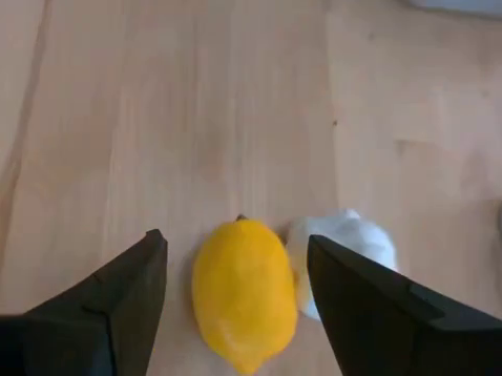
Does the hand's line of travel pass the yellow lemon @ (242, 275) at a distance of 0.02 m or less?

no

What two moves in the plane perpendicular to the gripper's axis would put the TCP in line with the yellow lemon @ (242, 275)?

Move 0.004 m right and 0.033 m down.

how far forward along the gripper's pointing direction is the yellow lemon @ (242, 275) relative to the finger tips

The yellow lemon @ (242, 275): 0.031 m.

